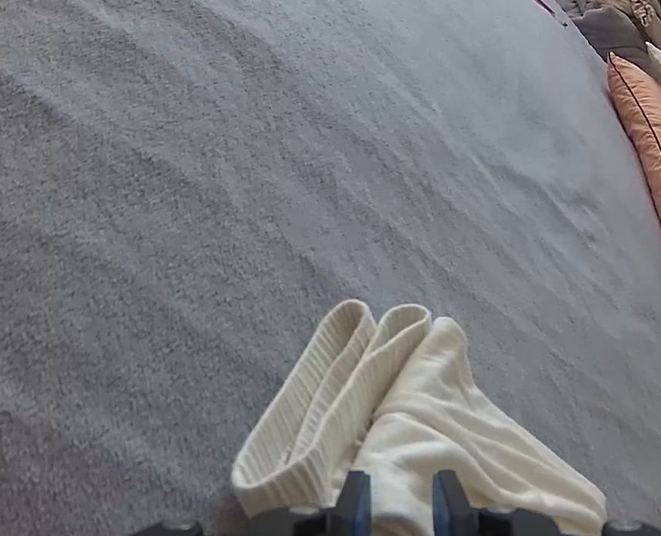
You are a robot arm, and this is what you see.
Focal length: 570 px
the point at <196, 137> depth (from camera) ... 9.7 in
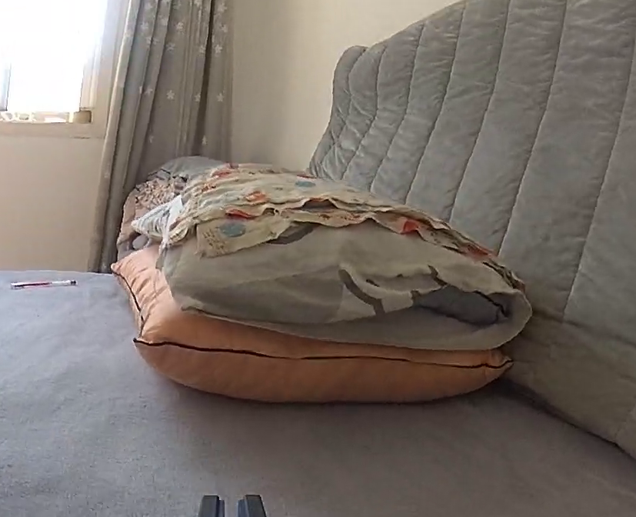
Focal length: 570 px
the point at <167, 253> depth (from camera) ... 21.1 in
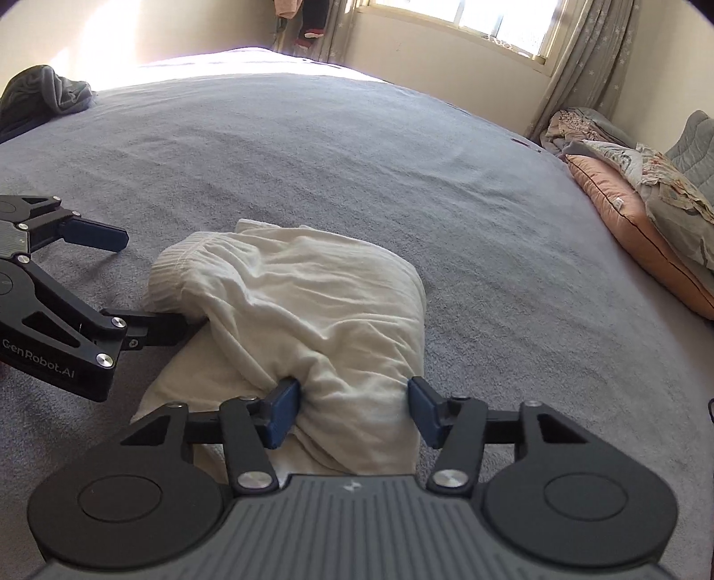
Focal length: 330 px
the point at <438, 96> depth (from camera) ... 77.9 in
